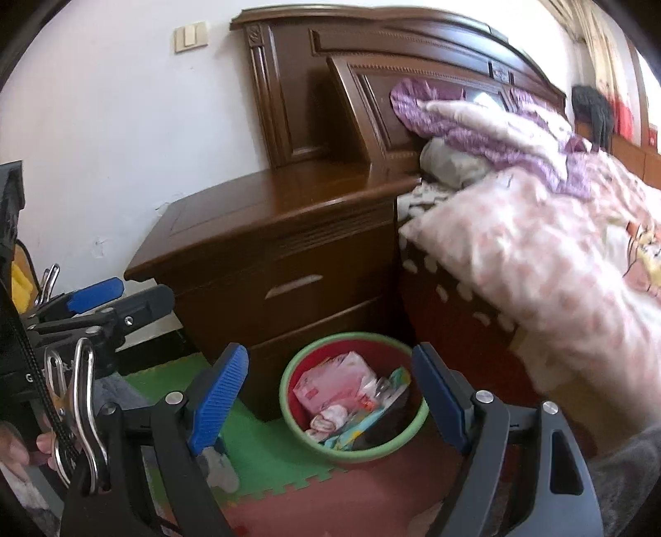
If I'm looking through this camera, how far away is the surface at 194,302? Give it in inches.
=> Around 13 in
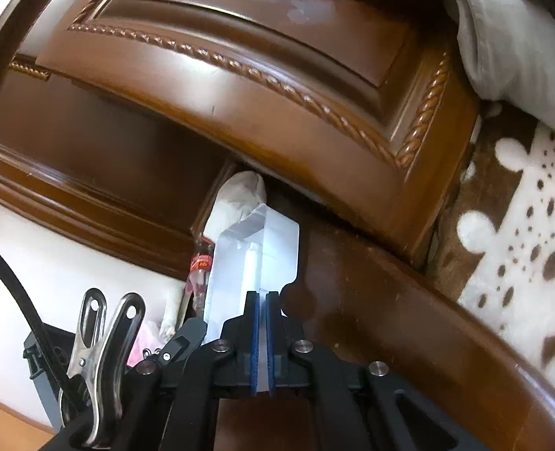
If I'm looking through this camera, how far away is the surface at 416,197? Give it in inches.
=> Around 5 in
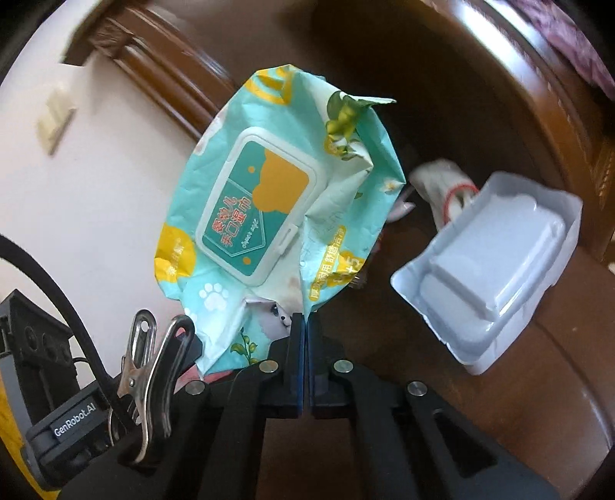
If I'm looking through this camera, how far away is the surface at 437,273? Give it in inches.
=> Around 5 in
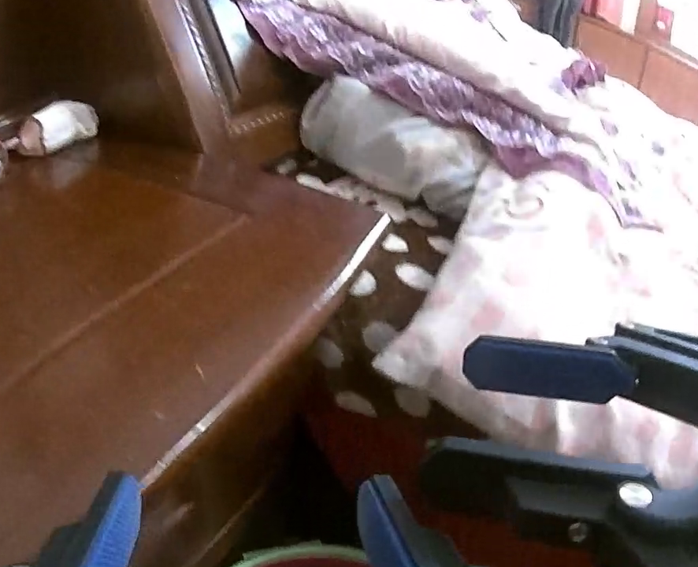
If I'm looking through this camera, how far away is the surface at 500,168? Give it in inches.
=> Around 17 in
